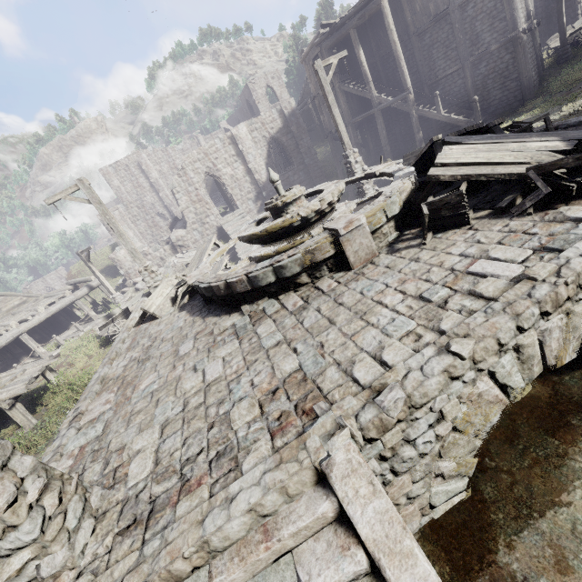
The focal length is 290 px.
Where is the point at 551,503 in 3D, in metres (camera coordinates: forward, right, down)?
(2.70, 2.41, 1.97)

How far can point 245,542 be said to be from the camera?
2.25 metres

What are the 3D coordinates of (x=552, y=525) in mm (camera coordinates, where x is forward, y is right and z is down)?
(2578, 2316, 2075)

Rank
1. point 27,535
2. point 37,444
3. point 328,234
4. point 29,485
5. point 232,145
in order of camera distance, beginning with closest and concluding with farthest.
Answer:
point 27,535 → point 29,485 → point 328,234 → point 37,444 → point 232,145

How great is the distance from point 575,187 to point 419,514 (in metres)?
4.37

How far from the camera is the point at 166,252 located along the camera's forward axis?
26.0 m

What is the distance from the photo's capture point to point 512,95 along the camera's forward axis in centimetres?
1686

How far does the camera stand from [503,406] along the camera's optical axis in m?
2.85

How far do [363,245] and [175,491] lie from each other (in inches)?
171

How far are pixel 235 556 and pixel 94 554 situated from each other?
4.87 ft

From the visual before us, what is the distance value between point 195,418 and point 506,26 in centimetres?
2334

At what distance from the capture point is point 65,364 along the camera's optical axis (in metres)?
15.1

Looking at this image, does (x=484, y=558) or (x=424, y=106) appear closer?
(x=484, y=558)

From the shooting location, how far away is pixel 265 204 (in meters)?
7.48

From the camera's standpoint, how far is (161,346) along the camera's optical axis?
642cm

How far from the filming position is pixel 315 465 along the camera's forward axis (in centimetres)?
229

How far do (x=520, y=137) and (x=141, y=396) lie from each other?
7864mm

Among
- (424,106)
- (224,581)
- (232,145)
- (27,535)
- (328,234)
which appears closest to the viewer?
(224,581)

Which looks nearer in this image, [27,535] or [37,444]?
[27,535]

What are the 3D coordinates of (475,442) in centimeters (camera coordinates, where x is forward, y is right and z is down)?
(286, 181, 149)

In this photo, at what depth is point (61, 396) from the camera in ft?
36.0

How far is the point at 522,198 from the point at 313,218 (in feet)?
12.2

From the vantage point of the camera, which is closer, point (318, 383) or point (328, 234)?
point (318, 383)
